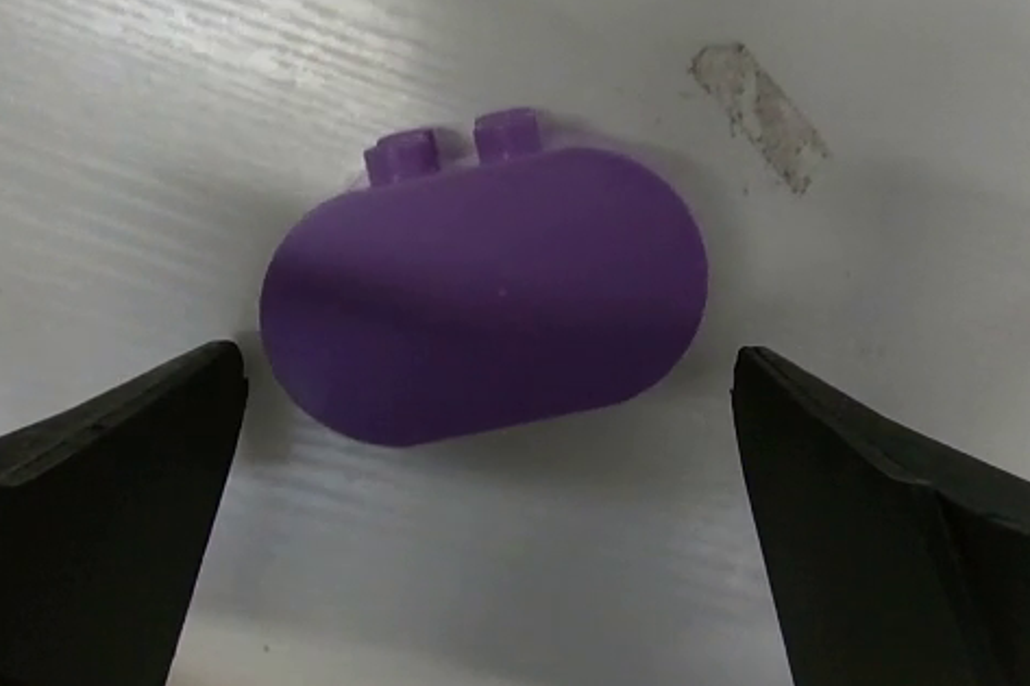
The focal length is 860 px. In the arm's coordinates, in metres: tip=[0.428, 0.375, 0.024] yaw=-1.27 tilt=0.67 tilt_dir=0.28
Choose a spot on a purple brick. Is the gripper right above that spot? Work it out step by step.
Purple brick: pixel (488, 292)
Going straight down, the gripper lands at: (484, 364)
Offset right in the picture ≈ 0.002 m
Offset up in the picture ≈ 0.019 m
Picture right, in the arm's axes = (cos(yaw), sin(yaw)) = (cos(-1.27), sin(-1.27)) = (0.296, -0.955)
Picture up, in the arm's axes = (-sin(yaw), cos(yaw)) = (0.955, 0.296)
Move = offset right * picture right + offset up * picture up = 0.002 * (0.296, -0.955) + 0.019 * (0.955, 0.296) = (0.019, 0.004) m
Target = tip + move = (0.428, 0.375) + (0.019, 0.004) = (0.447, 0.379) m
Length of the move = sqrt(0.019^2 + 0.004^2) = 0.019 m
Lined up (within 0.02 m)? 0.019 < 0.02, so yes
